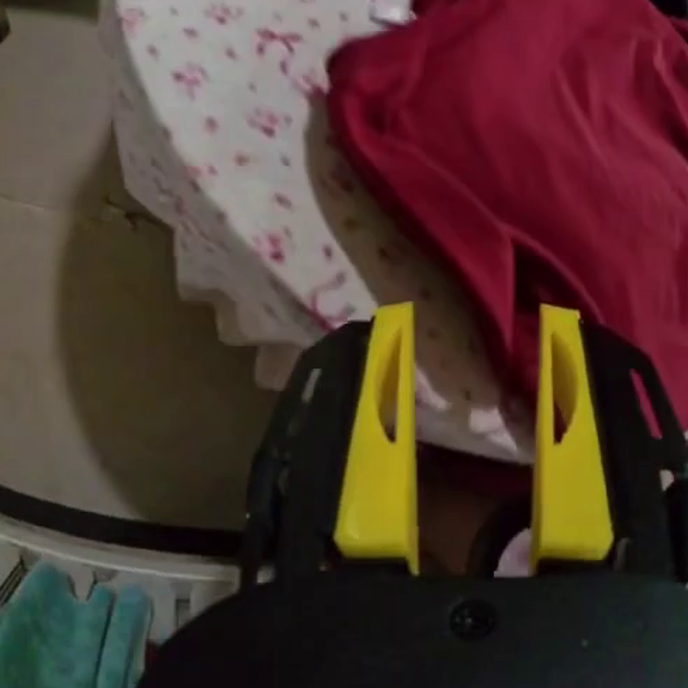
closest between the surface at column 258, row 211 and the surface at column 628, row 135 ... the surface at column 258, row 211
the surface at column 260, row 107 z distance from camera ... 16 centimetres
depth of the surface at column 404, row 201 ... 17 centimetres
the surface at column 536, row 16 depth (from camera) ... 21 centimetres
